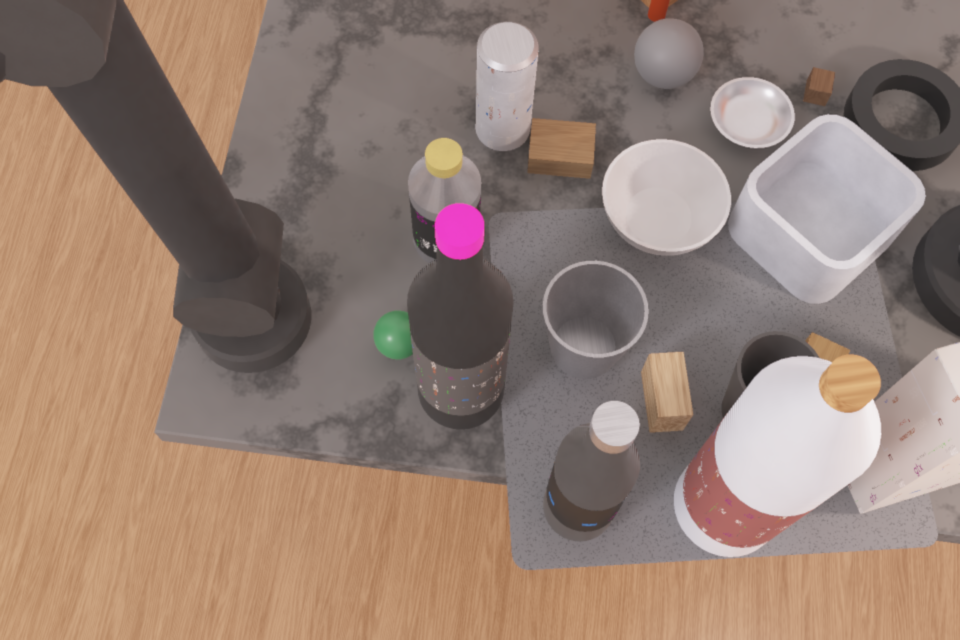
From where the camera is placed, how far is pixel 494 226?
972 millimetres

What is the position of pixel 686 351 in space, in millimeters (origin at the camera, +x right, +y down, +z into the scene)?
(185, 28, 925)

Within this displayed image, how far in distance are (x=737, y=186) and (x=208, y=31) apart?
150.6 centimetres

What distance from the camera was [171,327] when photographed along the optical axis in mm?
1904

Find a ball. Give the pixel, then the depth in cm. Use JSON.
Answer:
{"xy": [668, 53], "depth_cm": 98.0}

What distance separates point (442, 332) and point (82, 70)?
0.955 feet

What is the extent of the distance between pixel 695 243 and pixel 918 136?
271 mm

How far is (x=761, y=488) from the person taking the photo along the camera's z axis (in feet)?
2.22

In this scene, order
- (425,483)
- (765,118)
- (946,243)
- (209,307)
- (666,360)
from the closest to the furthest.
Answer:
(209,307), (666,360), (946,243), (765,118), (425,483)

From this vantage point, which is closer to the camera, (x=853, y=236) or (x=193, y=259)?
(x=193, y=259)

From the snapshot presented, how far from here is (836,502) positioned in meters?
0.87

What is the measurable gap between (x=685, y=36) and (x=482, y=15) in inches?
8.50

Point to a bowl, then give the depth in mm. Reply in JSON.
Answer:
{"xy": [752, 112], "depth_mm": 1022}

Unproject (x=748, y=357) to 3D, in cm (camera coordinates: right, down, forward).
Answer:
(22.1, 3.1, 85.0)

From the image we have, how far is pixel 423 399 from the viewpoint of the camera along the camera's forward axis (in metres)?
0.87

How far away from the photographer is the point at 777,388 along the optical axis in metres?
0.64

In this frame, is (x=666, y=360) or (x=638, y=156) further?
(x=638, y=156)

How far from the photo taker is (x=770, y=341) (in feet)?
2.74

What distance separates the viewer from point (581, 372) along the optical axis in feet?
2.92
